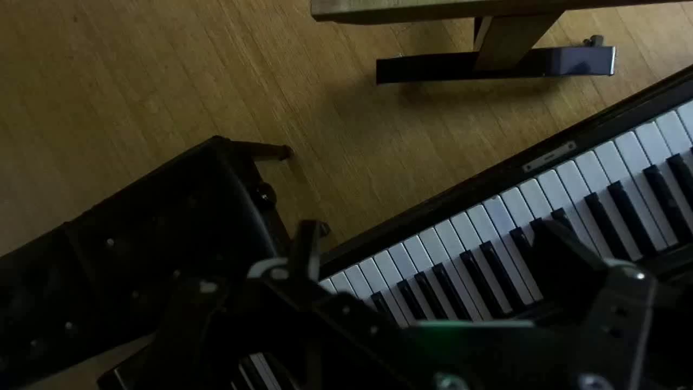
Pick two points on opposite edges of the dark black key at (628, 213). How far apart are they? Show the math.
Physical span ≈ 10.2 cm
Endpoints: (613, 183), (650, 256)
Span in the image = √((650 - 613)² + (256 - 183)²) = 82 px
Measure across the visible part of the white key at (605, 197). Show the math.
Physical span ≈ 14.8 cm
Endpoints: (583, 153), (636, 259)
Span in the image = √((636 - 583)² + (259 - 153)²) = 119 px
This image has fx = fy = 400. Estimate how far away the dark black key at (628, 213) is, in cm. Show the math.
Depth = focal length · physical span / span in the image = 400 · 10.2 / 82 = 49.8 cm
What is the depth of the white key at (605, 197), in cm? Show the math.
Depth = focal length · physical span / span in the image = 400 · 14.8 / 119 = 49.7 cm
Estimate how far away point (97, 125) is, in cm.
160.7
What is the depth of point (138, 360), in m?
0.666
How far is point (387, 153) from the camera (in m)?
1.291
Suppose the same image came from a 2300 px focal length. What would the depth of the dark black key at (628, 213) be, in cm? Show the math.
Depth = focal length · physical span / span in the image = 2300 · 10.2 / 82 = 286.1 cm
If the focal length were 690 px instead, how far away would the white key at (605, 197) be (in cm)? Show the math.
Depth = focal length · physical span / span in the image = 690 · 14.8 / 119 = 85.8 cm
